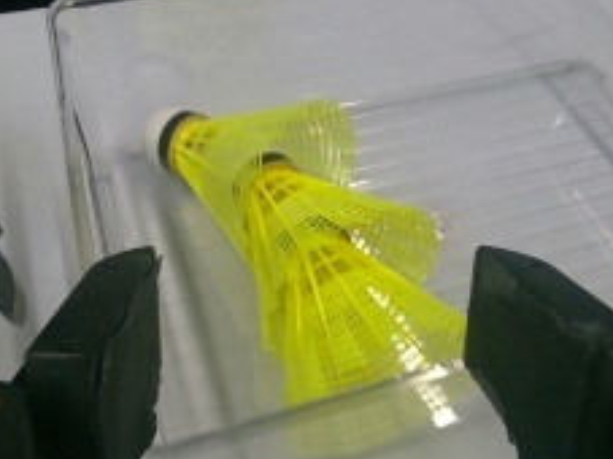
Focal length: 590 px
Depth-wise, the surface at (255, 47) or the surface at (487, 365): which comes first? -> the surface at (487, 365)
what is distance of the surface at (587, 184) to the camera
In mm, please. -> 270 millimeters
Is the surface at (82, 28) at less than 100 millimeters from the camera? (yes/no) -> no
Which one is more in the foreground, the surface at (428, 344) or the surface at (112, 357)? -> the surface at (112, 357)
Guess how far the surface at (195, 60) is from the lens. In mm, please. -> 290 millimeters
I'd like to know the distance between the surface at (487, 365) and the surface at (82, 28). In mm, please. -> 276 millimeters
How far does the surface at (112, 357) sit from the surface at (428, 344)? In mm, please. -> 106 millimeters
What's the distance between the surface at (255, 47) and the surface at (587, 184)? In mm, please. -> 170 millimeters
